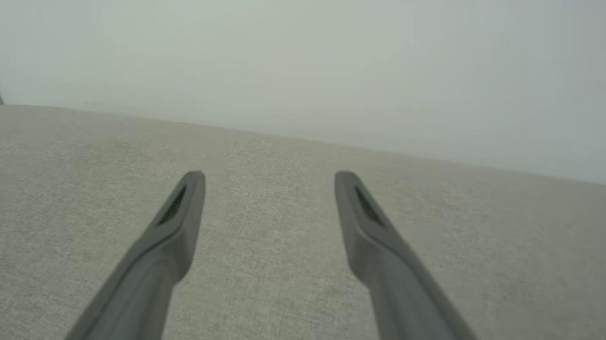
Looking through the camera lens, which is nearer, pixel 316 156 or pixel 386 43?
pixel 316 156

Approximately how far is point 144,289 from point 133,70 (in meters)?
0.679

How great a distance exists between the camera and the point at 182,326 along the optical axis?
0.214 meters

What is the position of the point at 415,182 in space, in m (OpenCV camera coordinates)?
(0.121, 0.013, 0.376)

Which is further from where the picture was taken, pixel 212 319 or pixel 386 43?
pixel 386 43

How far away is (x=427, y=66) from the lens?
1.727ft

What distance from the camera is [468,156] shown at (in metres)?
0.591

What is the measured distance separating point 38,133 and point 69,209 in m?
0.218

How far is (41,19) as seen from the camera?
2.004 feet

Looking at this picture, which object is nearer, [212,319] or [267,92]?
[212,319]

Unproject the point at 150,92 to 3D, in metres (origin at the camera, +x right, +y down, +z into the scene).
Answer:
(-0.313, -0.161, 0.648)

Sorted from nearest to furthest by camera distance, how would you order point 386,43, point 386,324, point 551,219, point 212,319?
1. point 386,324
2. point 212,319
3. point 551,219
4. point 386,43

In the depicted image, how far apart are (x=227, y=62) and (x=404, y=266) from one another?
57.3 centimetres

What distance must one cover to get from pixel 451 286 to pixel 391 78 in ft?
1.218

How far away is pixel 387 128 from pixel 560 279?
0.358 metres

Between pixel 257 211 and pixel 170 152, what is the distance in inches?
6.15

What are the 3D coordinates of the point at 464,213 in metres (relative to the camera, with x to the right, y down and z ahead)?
(0.153, 0.041, 0.336)

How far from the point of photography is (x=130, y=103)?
675 millimetres

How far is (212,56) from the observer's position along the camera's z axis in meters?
0.583

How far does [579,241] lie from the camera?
1.040ft

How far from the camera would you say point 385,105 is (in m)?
0.572

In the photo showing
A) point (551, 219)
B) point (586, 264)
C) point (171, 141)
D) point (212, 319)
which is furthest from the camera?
point (171, 141)

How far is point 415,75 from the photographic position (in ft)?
1.764
